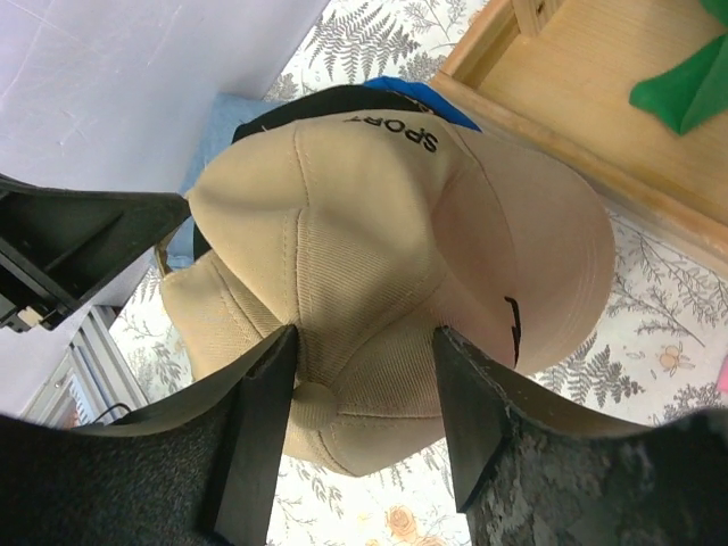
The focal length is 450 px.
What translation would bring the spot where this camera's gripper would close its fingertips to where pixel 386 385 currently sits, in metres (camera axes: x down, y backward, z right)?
(0.018, -0.004, 0.007)

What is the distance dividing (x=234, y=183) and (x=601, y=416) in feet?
0.51

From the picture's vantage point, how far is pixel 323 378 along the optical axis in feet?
0.49

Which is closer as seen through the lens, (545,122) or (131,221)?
(131,221)

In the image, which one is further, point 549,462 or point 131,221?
point 131,221

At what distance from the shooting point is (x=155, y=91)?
52.9 centimetres

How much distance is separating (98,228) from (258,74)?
42.6cm

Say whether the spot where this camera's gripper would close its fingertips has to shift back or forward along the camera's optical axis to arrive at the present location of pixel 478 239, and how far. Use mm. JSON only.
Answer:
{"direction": "forward", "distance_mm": 44}

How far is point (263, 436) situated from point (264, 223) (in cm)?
8.3

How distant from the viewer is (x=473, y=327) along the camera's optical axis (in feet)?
0.56

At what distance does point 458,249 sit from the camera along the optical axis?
0.18 meters

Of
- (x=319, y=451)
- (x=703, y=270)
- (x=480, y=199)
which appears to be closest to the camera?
(x=319, y=451)

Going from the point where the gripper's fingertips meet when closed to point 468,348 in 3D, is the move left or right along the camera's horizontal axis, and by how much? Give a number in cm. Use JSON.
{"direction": "right", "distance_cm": 2.7}

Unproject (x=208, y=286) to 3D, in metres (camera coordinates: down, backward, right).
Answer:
(0.003, -0.175, -0.063)

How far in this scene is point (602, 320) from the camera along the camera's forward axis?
350mm

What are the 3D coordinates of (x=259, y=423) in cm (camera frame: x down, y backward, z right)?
(3.3, -10.0, -2.4)

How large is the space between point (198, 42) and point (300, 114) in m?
0.39

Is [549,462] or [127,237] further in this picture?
[127,237]

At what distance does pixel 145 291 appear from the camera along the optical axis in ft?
2.02

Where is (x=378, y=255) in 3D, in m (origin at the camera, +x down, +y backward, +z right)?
(-0.008, -0.151, 0.003)

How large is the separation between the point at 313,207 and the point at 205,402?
9.2cm

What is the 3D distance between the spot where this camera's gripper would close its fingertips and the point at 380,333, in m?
0.007

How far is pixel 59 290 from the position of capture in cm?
22.2

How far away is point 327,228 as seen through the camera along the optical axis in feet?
0.51

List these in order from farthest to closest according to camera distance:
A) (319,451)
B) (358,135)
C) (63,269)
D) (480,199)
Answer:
1. (63,269)
2. (480,199)
3. (358,135)
4. (319,451)

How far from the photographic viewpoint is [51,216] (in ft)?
0.75
